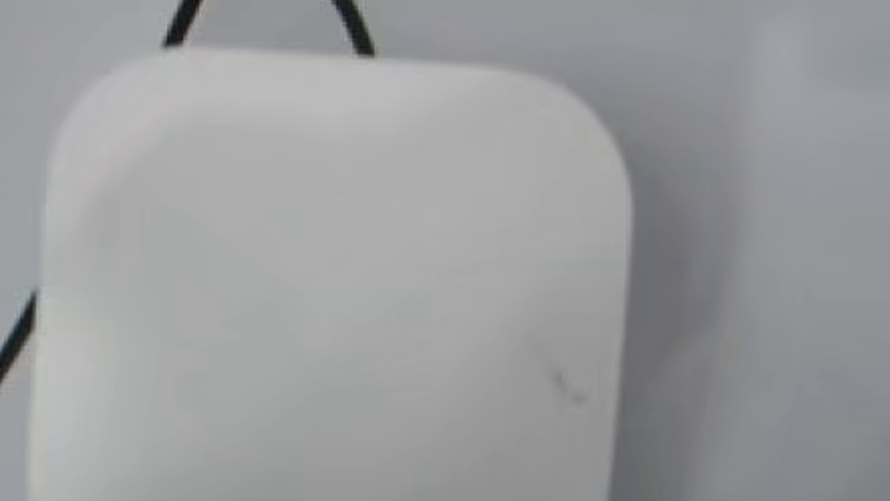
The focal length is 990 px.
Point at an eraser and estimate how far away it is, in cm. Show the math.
Position in the image: (325, 451)
Opposite edges: (29, 478), (609, 490)
Apparent span = sqrt((609 - 29)^2 + (490 - 478)^2) = 580 px
True span: about 6.0 cm
Depth = focal length * true span / apparent span = 990 * 6.0 / 580 = 10.2 cm
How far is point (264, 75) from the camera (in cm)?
10.1
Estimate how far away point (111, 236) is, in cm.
10.1
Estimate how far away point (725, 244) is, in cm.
13.6
